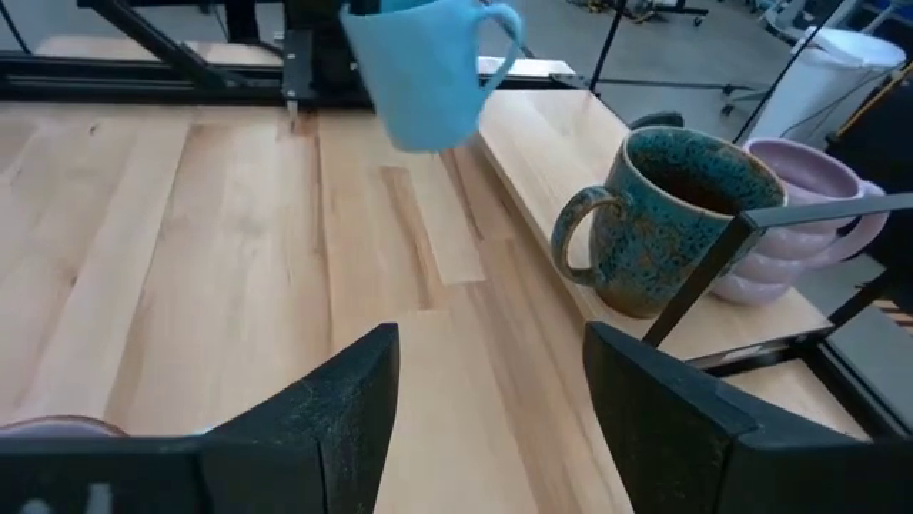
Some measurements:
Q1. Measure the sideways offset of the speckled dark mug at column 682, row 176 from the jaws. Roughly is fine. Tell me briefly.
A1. About 6 inches right, I think.

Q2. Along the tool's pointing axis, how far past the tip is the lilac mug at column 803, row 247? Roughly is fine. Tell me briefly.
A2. Something like 8 inches.

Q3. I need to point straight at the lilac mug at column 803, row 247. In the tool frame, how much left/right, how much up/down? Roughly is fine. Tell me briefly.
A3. Go 9 inches right and 2 inches down.

